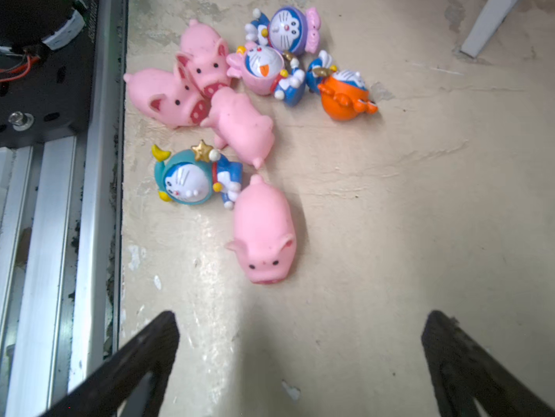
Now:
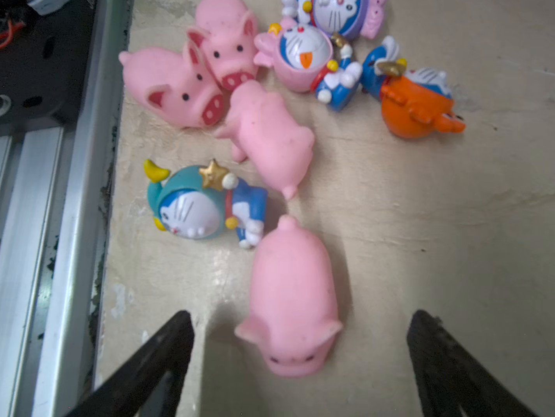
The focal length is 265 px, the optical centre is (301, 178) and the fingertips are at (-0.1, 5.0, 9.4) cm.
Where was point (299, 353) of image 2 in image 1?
[268, 258]
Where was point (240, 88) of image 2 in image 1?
[218, 92]
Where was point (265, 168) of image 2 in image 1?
[239, 146]
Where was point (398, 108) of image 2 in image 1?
[330, 99]
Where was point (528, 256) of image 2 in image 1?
[427, 192]
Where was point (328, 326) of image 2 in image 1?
[286, 237]
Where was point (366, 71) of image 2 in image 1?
[308, 75]
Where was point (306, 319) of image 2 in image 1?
[271, 236]
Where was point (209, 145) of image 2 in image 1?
[196, 138]
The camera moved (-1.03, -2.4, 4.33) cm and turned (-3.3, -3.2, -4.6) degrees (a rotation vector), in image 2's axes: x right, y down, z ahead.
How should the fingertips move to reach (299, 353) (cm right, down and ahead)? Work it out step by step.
Match in image 1: (268, 258)
Lens distortion: small
With the camera's turn undone = (268, 258) rotated by (3.3, 3.2, 4.6) degrees = (278, 239)
Shift in y = 239 - 353 = -114 px
Pixels from centre = 239 - 178 = 61 px
Depth = (focal length × move down - pixels from centre × move ahead) / shift = (265 × (-2.4) - 61 × 4.33) / (-114) = (-636 - 264.13) / (-114) = -900.13 / (-114) = 7.9 cm
Right of the camera ≈ 0.0 cm
Down from the camera ≈ 4.9 cm
Offset = (right, down, depth) - fingertips = (0.0, 4.9, 7.9) - (-0.1, 5.0, 9.4) = (0.1, -0.1, -1.5) cm
Between the fingers? yes
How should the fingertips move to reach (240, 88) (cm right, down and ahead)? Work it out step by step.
Match in image 1: (218, 92)
Lens distortion: small, but non-square pixels can throw off triangulation
Estimated depth ≈ 11.1 cm
Right of the camera ≈ -2.5 cm
Down from the camera ≈ -3.5 cm
Offset = (right, down, depth) - fingertips = (-2.5, -3.5, 11.1) - (-0.1, 5.0, 9.4) = (-2.4, -8.5, 1.7) cm
Between the fingers? no
